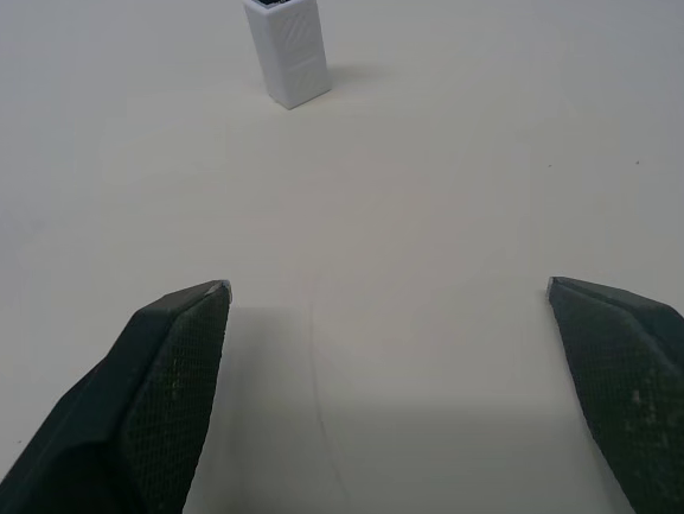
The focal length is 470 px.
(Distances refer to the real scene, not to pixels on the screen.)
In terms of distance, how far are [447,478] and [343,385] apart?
2.6 cm

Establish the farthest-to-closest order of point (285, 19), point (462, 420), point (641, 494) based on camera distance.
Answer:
point (285, 19) → point (462, 420) → point (641, 494)

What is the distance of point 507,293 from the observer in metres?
0.105

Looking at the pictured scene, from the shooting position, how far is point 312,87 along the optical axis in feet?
0.535

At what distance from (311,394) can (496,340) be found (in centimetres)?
4.0

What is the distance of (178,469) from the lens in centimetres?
7.1

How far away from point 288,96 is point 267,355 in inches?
3.77

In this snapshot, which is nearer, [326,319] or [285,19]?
[326,319]

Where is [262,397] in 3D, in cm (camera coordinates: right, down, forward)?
(-1.6, 2.9, 9.6)

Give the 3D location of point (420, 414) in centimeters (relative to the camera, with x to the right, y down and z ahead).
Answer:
(1.5, 3.1, 9.1)

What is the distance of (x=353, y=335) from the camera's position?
0.338 ft

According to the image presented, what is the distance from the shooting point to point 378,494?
0.274ft

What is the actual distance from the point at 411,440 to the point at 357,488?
0.043 ft

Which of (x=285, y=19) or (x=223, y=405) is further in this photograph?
(x=285, y=19)

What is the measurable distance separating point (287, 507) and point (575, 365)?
0.058 meters

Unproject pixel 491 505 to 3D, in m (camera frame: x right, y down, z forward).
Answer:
(0.026, 0.043, 0.081)

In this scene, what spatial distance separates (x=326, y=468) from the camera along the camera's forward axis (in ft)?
0.285

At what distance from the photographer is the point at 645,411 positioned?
0.216 ft

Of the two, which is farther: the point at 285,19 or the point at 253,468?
the point at 285,19

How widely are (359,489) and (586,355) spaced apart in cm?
4.7

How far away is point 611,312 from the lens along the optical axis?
75mm

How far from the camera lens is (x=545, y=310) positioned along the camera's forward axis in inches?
3.99

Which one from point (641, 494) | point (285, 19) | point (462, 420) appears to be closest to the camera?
point (641, 494)
